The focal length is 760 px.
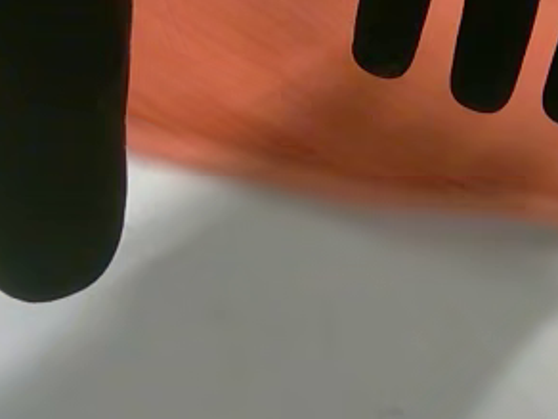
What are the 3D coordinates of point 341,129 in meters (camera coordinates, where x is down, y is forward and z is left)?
(-0.022, 0.214, -0.018)

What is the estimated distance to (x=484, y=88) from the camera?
154mm

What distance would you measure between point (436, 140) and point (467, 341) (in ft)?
0.21

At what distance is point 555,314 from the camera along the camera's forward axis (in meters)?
0.20

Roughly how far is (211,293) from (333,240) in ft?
0.12

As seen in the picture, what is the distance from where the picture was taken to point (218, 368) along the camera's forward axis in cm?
16.5

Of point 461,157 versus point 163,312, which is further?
point 461,157

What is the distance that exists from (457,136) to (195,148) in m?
0.08

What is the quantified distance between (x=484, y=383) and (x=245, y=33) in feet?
0.39

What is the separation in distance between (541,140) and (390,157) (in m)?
0.06

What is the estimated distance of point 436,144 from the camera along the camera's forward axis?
222 mm

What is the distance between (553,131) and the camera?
0.803 feet

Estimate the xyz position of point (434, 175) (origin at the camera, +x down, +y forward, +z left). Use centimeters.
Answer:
(-1.0, 21.5, -4.5)

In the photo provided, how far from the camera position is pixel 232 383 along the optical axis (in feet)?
0.54

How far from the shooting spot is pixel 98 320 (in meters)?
0.16

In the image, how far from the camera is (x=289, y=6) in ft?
0.78

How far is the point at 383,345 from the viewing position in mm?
179

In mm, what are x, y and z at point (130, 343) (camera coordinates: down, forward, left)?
(28, 164, 31)
